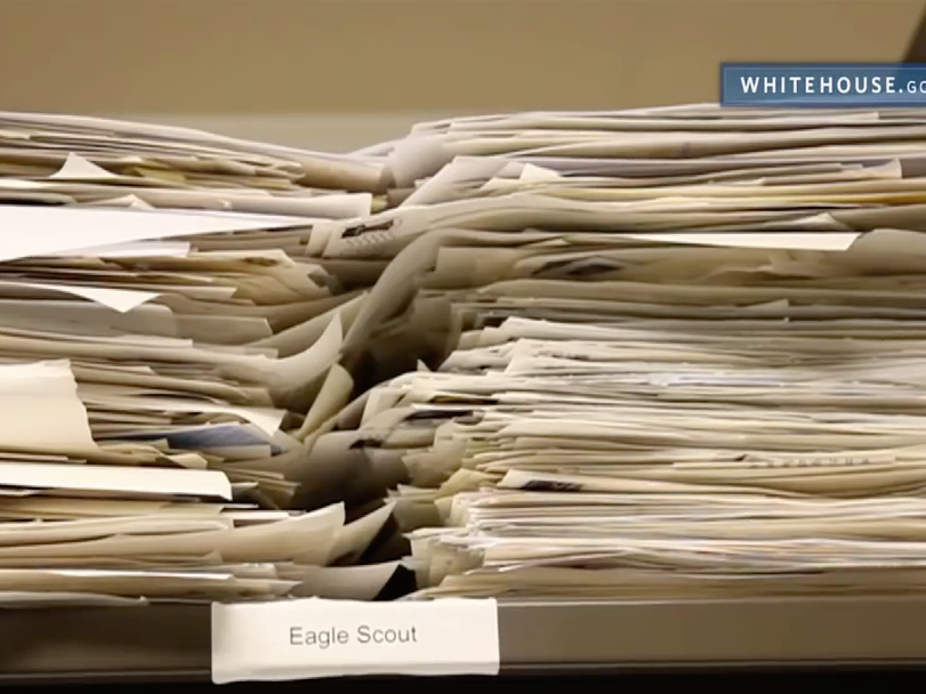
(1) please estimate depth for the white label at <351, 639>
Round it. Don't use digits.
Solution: Twenty-five inches.
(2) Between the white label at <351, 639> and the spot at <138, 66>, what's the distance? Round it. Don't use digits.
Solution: Seventeen inches.
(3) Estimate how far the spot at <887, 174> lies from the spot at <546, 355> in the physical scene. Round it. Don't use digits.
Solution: Six inches.
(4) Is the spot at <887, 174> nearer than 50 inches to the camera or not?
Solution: Yes.
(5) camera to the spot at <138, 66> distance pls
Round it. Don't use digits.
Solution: Thirty-eight inches.
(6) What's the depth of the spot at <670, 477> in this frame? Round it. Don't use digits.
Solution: Twenty-seven inches.
